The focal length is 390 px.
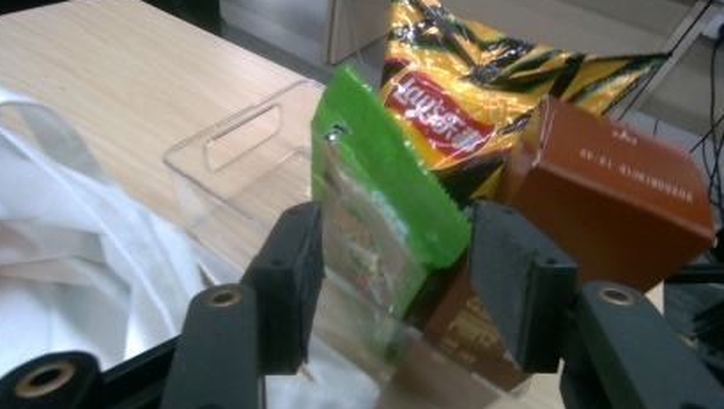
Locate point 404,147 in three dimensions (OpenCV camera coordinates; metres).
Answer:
(0.019, -0.025, 0.168)

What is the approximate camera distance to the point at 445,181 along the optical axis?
19.7cm

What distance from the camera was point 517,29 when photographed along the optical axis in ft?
4.238

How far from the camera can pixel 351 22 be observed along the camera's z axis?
66.51 inches

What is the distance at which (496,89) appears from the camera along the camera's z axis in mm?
206

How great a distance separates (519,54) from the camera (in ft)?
0.701

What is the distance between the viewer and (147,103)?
0.408m

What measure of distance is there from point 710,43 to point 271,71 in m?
1.243

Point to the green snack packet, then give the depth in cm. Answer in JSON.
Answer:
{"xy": [377, 213], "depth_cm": 17.8}

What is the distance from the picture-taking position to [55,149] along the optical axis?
0.829 ft

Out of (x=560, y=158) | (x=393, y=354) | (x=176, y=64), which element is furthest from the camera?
(x=176, y=64)

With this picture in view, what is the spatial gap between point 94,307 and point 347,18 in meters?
1.652

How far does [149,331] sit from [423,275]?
0.420 ft

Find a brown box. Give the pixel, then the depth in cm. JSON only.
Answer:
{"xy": [608, 193], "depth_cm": 10.9}

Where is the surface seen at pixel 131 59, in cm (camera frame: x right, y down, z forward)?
(-27.6, -17.5, 46.1)

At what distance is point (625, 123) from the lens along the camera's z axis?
129.6 cm

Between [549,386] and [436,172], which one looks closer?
[436,172]

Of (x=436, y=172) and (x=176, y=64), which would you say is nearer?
(x=436, y=172)

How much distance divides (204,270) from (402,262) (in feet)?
0.551
